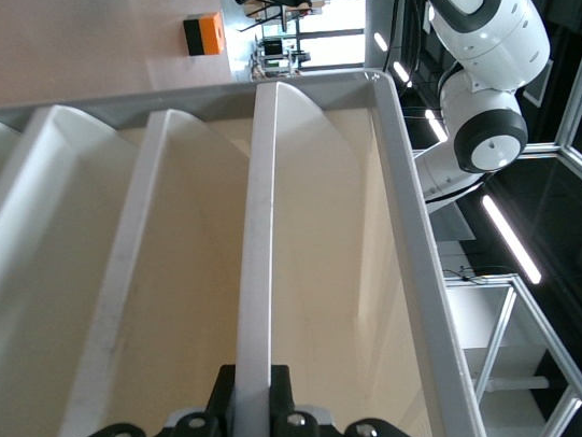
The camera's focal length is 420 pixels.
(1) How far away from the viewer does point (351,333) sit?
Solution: Maybe 42.0 cm.
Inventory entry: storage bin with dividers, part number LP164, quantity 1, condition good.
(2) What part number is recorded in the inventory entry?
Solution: The recorded part number is LP164.
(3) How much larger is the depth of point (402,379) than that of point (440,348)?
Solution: Something like 5.8 cm.
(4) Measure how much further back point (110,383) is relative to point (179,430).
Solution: 4.3 cm behind.
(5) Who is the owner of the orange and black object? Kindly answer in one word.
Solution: Unknown
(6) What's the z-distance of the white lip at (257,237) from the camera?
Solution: 17.2 cm, roughly.
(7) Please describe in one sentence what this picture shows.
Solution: The picture shows a close view of a pale, divided container with a dark gripper at the bottom edge, a white robotic arm at the upper right, and a workspace with bright lights in the background.
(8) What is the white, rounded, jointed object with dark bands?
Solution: It is a robotic arm.
